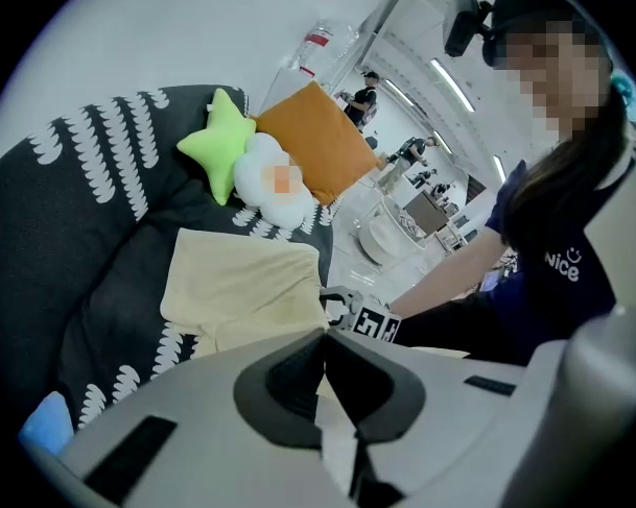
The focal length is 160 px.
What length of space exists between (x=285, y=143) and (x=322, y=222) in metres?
0.379

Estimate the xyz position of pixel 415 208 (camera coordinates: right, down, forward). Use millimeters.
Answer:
(1848, -885, 2658)

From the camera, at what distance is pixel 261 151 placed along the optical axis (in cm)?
42.1

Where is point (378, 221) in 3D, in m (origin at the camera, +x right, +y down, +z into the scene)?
(0.596, -0.322, 1.478)

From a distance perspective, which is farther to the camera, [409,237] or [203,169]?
[409,237]

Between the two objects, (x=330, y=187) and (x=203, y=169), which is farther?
(x=330, y=187)

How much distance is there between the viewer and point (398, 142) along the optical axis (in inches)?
149.62

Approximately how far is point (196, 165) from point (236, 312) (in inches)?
17.67

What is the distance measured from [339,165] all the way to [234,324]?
0.686m

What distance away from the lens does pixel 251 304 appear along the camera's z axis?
314mm

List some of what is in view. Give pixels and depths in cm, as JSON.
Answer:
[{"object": "green star cushion", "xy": [217, 134], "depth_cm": 33.8}]

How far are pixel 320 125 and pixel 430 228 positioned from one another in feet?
9.767

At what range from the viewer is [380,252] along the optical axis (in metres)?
1.330

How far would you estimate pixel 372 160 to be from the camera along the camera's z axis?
661 millimetres

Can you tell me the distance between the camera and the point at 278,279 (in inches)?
15.04

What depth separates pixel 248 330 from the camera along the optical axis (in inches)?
11.14

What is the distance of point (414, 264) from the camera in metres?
1.970

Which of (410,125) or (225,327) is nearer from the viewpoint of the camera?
(225,327)
